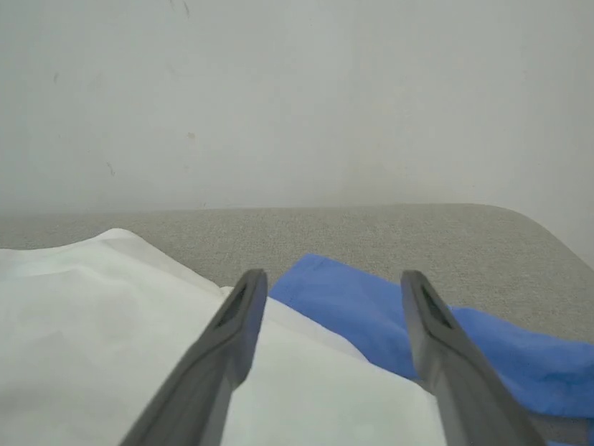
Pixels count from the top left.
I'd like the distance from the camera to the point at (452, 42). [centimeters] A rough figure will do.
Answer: approximately 45cm
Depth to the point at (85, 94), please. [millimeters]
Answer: approximately 490mm
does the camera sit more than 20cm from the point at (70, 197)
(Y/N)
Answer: Y
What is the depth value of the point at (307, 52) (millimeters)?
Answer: approximately 460mm
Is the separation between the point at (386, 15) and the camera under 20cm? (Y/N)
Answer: N
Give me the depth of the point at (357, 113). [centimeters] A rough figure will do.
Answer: approximately 50cm
